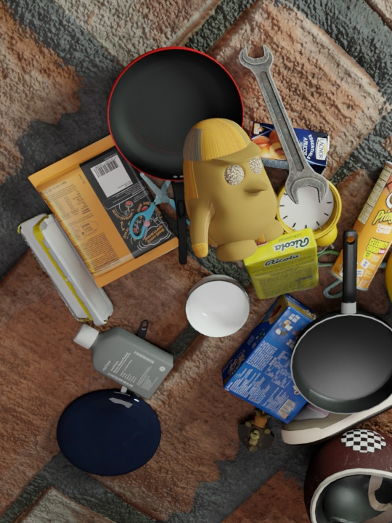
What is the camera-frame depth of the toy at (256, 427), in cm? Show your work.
Edges: (255, 409), (255, 451)
Real size across the view ≈ 8.2 cm
Apparent size = 451 - 409 = 42 px
Focal length ≈ 670 px
Depth = focal length · real size / apparent size = 670 · 8.2 / 42 = 130.8 cm
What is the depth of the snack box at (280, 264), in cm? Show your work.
Edges: (244, 264), (317, 246)
Real size across the view ≈ 12.9 cm
Apparent size = √((317 - 244)² + (264 - 246)²) = 75 px
Depth = focal length · real size / apparent size = 670 · 12.9 / 75 = 115.2 cm
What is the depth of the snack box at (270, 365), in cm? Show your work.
Edges: (314, 313), (250, 404)
Real size across the view ≈ 20.8 cm
Apparent size = √((314 - 250)² + (404 - 313)²) = 111 px
Depth = focal length · real size / apparent size = 670 · 20.8 / 111 = 125.5 cm
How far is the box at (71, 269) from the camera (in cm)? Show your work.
Edges: (32, 218), (102, 325)
Real size across the view ≈ 21.7 cm
Apparent size = √((102 - 32)² + (325 - 218)²) = 128 px
Depth = focal length · real size / apparent size = 670 · 21.7 / 128 = 113.6 cm
